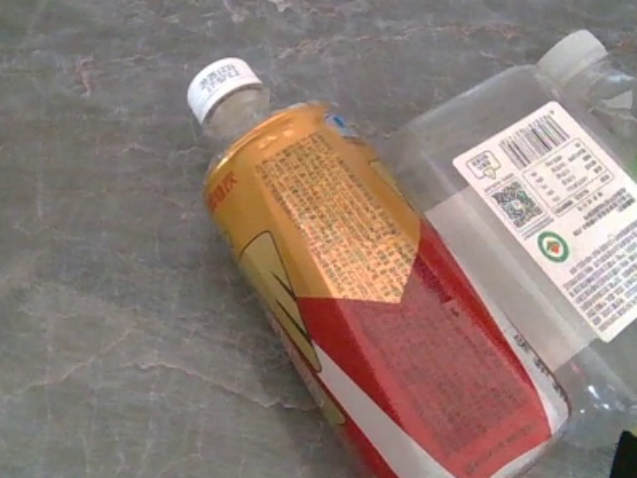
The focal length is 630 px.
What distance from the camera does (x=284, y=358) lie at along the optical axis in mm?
251

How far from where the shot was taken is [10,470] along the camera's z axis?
0.712 feet

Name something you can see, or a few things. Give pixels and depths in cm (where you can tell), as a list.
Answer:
- clear white-labelled bottle (588, 255)
- red-and-gold label (379, 311): 19.8 cm

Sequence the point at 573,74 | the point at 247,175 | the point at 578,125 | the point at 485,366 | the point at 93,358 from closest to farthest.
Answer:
1. the point at 485,366
2. the point at 247,175
3. the point at 93,358
4. the point at 578,125
5. the point at 573,74

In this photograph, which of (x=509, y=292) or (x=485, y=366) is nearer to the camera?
(x=485, y=366)

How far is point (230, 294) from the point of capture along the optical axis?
0.26 meters

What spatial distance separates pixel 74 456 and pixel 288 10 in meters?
0.24

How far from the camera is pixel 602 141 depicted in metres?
0.26

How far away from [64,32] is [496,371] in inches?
9.88

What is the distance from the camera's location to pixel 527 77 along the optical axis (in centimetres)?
26.2

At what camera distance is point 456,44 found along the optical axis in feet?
1.11

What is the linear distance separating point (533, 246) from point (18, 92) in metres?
0.23

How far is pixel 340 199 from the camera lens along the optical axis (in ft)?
0.69

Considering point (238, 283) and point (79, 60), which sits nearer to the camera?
point (238, 283)

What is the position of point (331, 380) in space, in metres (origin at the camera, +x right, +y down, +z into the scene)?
(0.004, 0.045, 0.200)

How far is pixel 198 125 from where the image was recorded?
29.1 centimetres

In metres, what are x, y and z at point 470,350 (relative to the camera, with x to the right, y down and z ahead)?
(0.046, 0.034, 0.195)

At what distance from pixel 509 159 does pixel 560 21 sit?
161 millimetres
